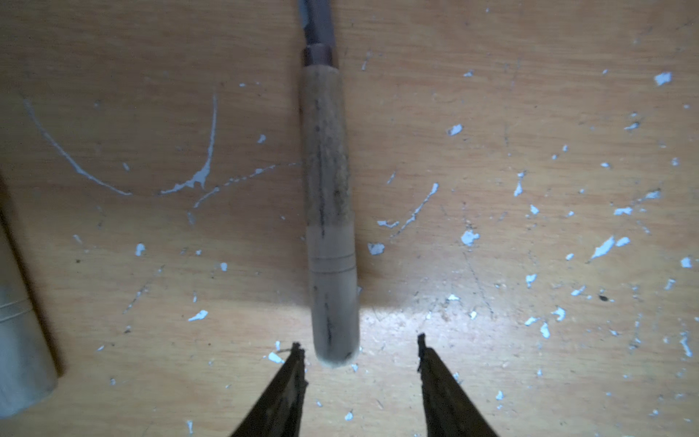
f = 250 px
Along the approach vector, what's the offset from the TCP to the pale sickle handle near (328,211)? Still 0.040 m.
